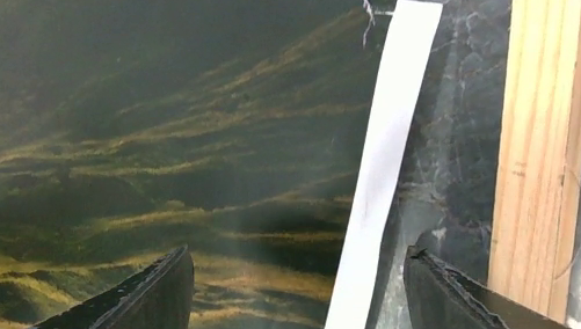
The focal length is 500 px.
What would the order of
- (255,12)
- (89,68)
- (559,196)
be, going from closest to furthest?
(559,196)
(255,12)
(89,68)

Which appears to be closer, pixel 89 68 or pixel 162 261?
pixel 162 261

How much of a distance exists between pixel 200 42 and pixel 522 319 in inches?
5.38

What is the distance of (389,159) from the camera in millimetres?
152

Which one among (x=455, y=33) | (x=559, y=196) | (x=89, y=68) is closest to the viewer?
(x=559, y=196)

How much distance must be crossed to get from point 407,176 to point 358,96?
0.03 meters

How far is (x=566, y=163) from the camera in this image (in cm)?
12.2

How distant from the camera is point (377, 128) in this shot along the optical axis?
15.3cm

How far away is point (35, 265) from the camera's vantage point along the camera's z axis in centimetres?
22.3

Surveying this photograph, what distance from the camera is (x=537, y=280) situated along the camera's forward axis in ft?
0.40

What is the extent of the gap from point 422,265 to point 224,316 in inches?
3.35

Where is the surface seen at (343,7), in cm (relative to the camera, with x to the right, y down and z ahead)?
(1.6, -4.8, 15.6)

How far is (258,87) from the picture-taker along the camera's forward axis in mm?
170

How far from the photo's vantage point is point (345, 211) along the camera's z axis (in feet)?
0.52

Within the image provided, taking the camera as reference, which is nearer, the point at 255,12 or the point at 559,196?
the point at 559,196

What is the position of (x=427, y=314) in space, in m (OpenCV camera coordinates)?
(0.034, 0.037, 0.121)

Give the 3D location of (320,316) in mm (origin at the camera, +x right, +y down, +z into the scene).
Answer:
(10, 51, 164)

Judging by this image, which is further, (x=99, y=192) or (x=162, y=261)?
(x=99, y=192)

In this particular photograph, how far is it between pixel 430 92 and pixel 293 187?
0.05 meters

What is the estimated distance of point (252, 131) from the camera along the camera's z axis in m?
0.17

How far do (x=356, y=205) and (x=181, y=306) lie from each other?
61 mm

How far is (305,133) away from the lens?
0.16 meters
